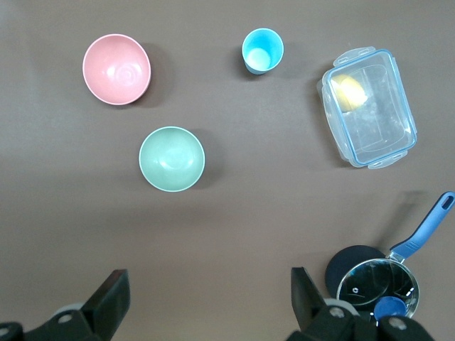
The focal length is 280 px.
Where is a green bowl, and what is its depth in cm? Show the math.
Pixel: (171, 153)
Endpoints: (138, 159), (204, 159)
Apparent size = 204 − 138 = 66 px
Physical size ≈ 13.8 cm
Depth = focal length × physical size / apparent size = 280 × 13.8 / 66 = 58.5 cm
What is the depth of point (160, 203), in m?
0.632
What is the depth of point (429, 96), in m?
0.595
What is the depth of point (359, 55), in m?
0.533
